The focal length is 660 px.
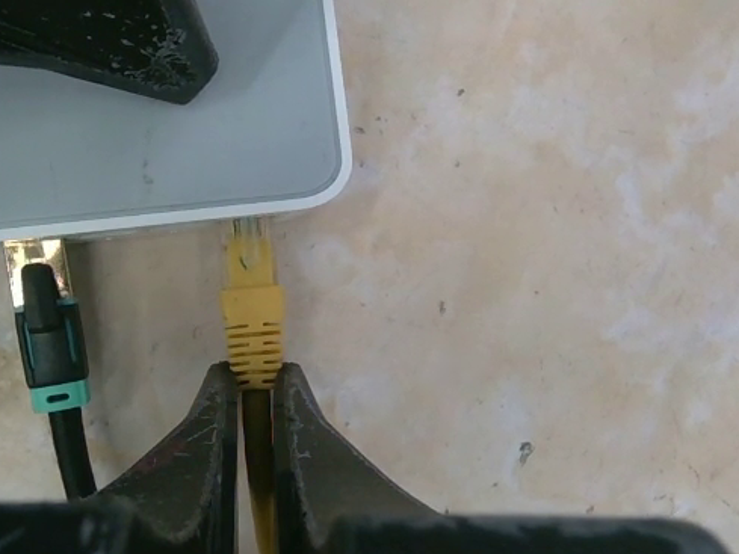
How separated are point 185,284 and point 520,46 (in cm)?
10.5

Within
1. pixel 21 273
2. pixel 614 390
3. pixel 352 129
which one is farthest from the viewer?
pixel 614 390

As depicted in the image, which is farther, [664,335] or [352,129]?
[664,335]

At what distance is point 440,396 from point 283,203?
0.221ft

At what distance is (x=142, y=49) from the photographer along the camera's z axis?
104mm

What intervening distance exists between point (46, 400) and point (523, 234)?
121 mm

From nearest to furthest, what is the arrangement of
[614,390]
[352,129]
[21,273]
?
[21,273] < [352,129] < [614,390]

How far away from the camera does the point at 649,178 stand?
188mm

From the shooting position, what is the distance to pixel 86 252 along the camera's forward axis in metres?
0.139

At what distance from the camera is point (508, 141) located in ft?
0.570

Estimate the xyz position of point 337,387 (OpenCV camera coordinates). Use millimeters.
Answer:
(-8, 27, 158)

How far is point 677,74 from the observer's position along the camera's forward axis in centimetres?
19.1

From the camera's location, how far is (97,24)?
9.8 centimetres

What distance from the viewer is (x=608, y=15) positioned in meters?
0.184

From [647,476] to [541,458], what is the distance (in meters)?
0.033

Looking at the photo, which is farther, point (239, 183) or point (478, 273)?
point (478, 273)

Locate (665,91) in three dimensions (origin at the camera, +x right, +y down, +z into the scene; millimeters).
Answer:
(79, -50, 190)

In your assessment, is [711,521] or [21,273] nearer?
[21,273]

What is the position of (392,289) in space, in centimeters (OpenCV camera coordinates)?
(0.5, 0.3, 16.3)

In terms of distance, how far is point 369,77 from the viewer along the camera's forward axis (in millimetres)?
161

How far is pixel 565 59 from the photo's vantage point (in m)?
0.179

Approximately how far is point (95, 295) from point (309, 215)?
0.053 metres

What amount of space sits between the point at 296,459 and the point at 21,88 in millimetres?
85
